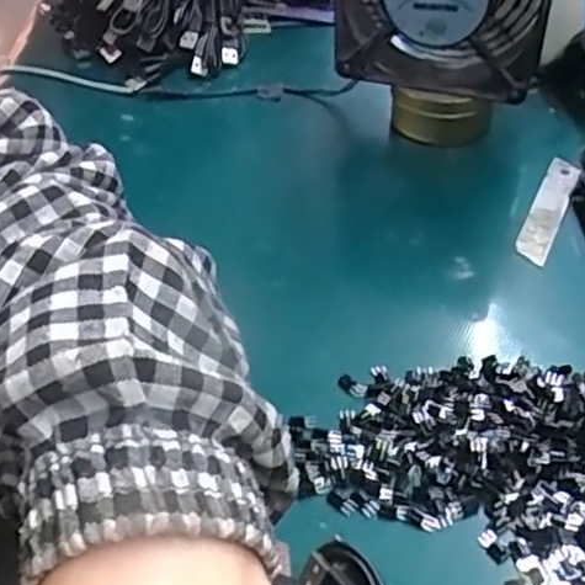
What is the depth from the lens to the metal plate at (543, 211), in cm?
42.7
